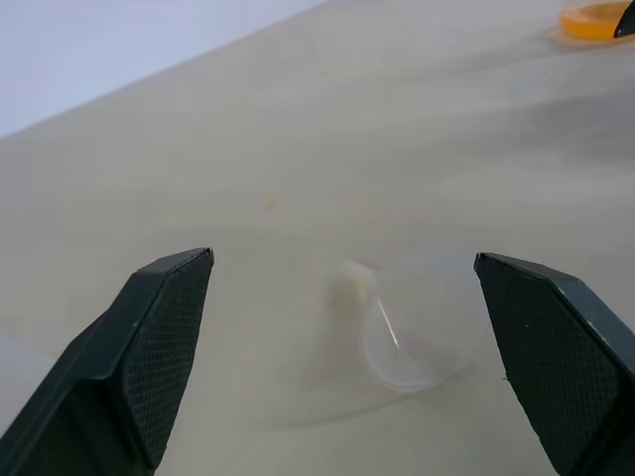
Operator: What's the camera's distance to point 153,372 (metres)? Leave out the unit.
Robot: 0.065
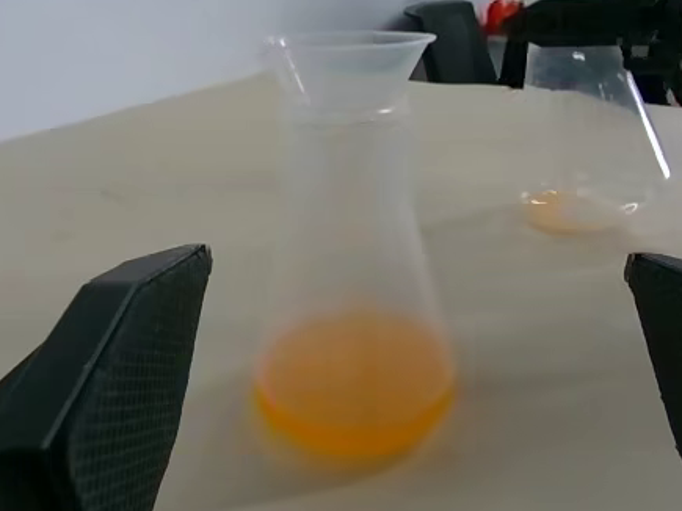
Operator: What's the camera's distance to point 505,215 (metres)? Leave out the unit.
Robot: 0.431
